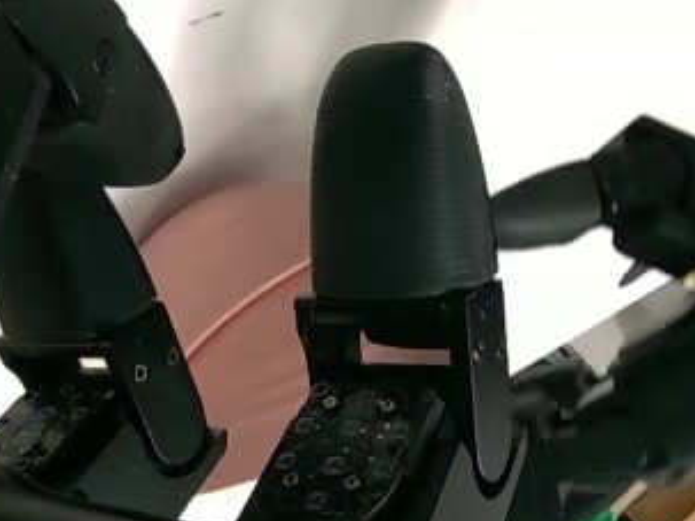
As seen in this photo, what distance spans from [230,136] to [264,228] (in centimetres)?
3.8

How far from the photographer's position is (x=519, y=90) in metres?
0.439

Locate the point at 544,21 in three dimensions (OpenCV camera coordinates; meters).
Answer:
(0.086, -0.103, 0.402)

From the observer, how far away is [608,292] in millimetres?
764

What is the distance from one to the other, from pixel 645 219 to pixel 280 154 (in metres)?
0.146

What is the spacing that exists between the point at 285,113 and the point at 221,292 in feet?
0.246

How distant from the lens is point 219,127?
31.5 centimetres

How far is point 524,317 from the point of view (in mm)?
665

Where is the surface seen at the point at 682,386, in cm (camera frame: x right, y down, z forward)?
(9.1, 3.4, 23.7)

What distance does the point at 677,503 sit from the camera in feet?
7.100

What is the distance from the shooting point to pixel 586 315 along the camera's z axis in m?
0.771

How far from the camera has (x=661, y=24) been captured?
48.0 centimetres

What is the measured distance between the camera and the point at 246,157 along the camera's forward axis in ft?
1.116

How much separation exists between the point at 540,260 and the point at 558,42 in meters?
0.200

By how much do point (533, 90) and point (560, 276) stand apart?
9.10 inches

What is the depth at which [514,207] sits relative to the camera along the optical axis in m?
0.265

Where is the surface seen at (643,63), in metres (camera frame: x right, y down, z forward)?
(0.163, -0.108, 0.503)
